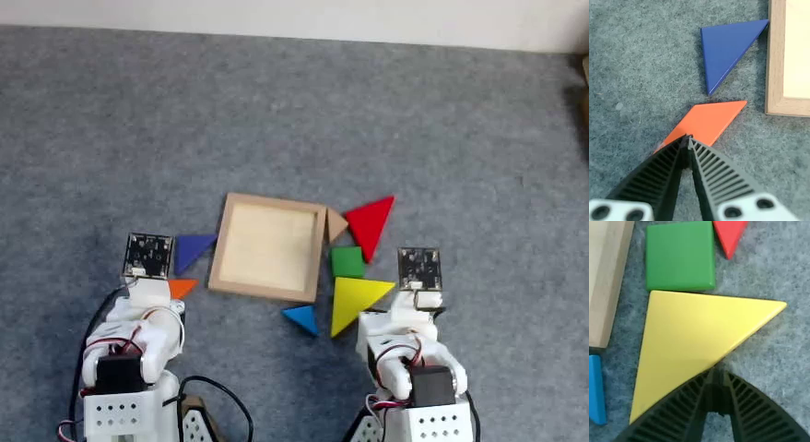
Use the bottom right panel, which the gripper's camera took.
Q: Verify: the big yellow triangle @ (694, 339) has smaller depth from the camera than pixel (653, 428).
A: No
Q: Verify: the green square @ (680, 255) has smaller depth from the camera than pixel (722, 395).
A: No
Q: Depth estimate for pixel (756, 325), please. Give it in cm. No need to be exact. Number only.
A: 13
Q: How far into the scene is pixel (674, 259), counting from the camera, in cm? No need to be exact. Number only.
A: 14
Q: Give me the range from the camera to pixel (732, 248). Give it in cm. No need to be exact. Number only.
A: 14
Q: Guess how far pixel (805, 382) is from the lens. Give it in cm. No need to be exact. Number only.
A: 13
